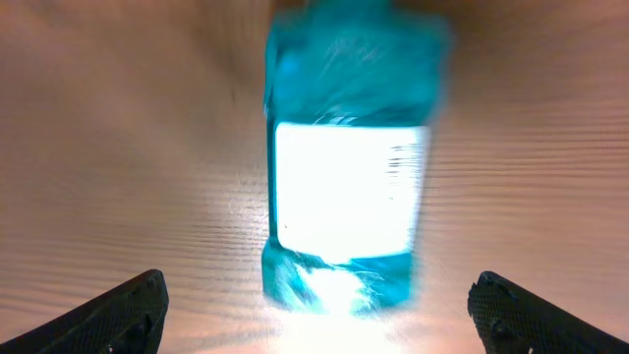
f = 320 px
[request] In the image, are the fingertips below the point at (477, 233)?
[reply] yes
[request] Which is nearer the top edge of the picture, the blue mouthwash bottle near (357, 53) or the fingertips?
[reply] the blue mouthwash bottle near (357, 53)
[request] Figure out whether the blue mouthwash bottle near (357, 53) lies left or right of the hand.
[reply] right
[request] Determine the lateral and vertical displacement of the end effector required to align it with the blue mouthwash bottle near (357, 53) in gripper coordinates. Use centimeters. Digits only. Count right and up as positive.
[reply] (1.6, 6.1)
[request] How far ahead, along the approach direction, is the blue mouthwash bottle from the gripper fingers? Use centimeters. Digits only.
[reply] 6.0
